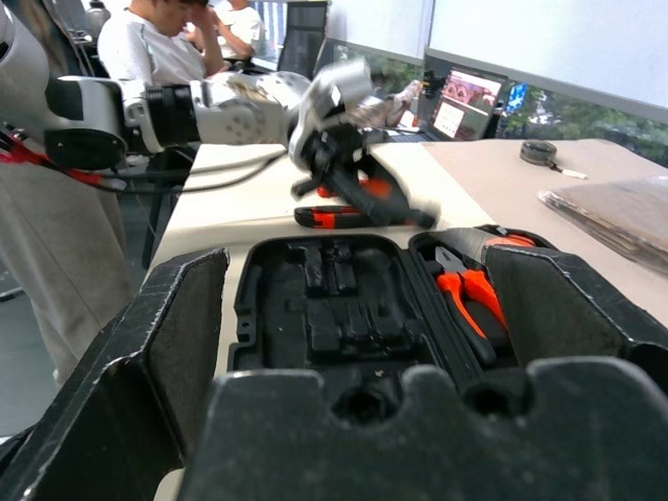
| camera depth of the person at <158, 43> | 124.7 cm |
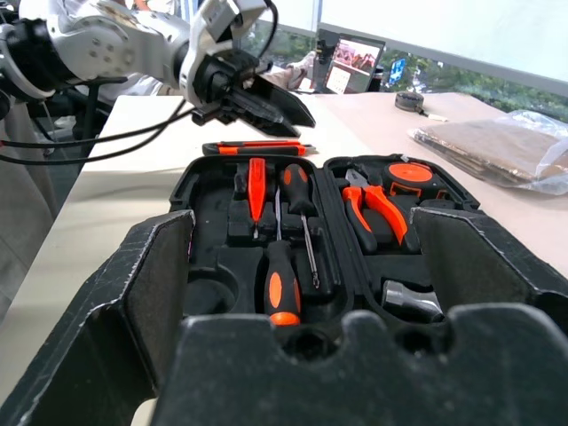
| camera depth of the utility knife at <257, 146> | 45.9 cm |
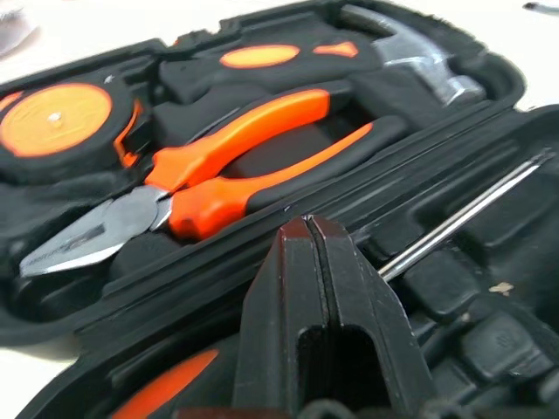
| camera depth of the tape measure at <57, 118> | 13.4 cm |
